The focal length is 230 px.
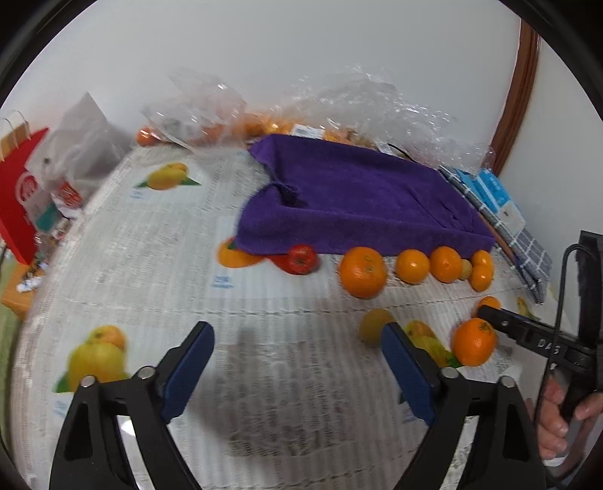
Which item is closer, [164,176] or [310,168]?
[164,176]

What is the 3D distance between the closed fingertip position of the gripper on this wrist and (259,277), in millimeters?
62

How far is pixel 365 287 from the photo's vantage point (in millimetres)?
170

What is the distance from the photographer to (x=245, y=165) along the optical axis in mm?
302

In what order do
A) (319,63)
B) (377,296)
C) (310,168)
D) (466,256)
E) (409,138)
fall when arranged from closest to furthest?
1. (377,296)
2. (466,256)
3. (310,168)
4. (319,63)
5. (409,138)

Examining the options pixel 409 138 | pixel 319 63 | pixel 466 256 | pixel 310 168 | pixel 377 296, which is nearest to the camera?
pixel 377 296

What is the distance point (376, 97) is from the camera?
0.398 metres

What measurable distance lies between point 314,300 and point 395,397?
0.096 m

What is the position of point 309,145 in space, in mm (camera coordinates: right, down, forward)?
(18, -179, 326)

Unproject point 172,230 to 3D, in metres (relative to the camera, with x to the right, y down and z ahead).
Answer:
(-0.119, -0.029, 0.196)

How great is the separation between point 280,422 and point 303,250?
126 millimetres

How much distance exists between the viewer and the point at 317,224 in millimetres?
190

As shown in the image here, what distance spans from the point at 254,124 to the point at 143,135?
211 mm

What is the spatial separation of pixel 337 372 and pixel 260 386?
0.050 metres

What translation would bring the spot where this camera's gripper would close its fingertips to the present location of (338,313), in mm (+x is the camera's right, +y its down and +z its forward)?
(31, 5, 42)

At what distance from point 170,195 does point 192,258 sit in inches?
4.21

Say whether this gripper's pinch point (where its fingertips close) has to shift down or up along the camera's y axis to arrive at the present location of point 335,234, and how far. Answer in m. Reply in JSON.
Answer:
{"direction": "up", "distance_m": 0.058}

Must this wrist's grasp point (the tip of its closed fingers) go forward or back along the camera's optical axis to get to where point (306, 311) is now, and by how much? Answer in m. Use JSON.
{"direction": "forward", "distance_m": 0.037}

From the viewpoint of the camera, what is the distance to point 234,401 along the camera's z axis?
114mm

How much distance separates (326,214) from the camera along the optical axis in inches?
7.41

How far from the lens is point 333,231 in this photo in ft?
0.647

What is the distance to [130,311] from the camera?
135 millimetres

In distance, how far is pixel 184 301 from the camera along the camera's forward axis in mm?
153

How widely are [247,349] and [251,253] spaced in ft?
0.265

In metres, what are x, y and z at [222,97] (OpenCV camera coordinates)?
(-0.096, -0.210, 0.230)

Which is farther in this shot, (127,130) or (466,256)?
(127,130)
